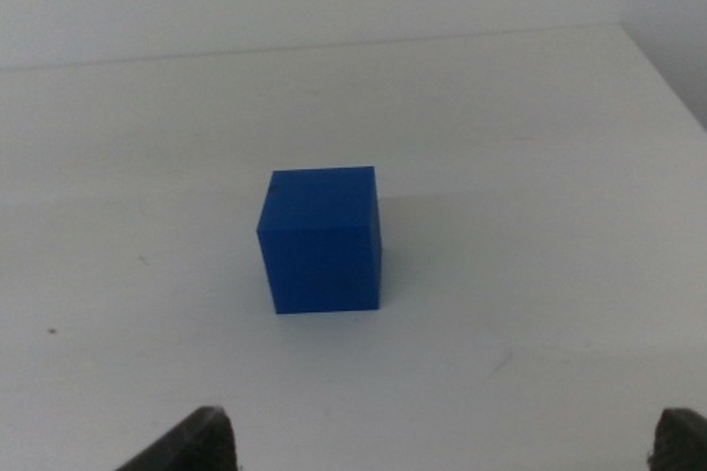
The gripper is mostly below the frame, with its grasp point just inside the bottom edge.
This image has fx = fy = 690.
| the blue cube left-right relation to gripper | left |
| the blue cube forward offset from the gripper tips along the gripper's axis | 18.9 cm |
